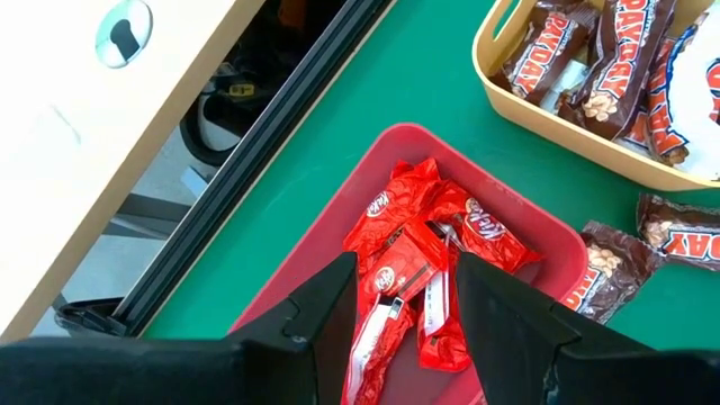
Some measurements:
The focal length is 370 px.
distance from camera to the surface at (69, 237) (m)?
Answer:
~0.348 m
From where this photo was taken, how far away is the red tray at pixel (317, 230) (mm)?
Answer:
~220 mm
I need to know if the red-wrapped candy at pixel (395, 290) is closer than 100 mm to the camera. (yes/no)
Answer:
no
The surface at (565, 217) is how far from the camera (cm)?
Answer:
~23.2 cm
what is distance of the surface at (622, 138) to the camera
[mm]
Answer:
~208 mm
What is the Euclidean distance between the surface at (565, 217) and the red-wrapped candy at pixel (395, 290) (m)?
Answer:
~0.119 m
